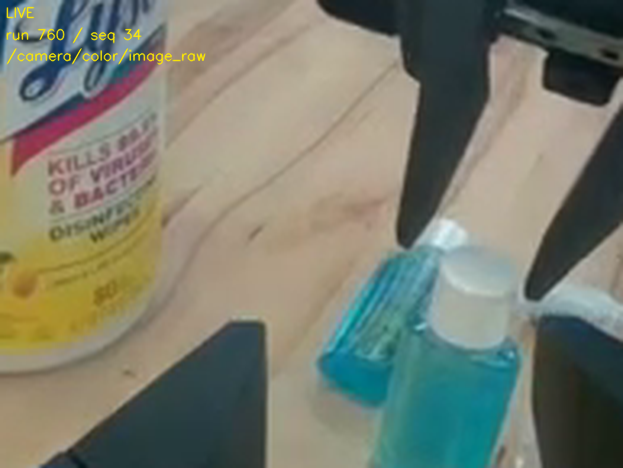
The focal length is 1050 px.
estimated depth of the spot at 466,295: 284 millimeters
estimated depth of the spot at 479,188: 484 millimeters
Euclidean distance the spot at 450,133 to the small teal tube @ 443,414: 82 millimeters
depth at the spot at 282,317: 399 millimeters
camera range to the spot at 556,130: 532 millimeters
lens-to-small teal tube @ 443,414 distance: 309 millimeters
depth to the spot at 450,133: 293 millimeters
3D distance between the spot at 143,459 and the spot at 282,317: 326 millimeters
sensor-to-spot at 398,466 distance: 328 millimeters
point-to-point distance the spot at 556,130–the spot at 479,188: 75 millimeters
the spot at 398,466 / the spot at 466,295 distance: 72 millimeters
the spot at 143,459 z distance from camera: 73 millimeters
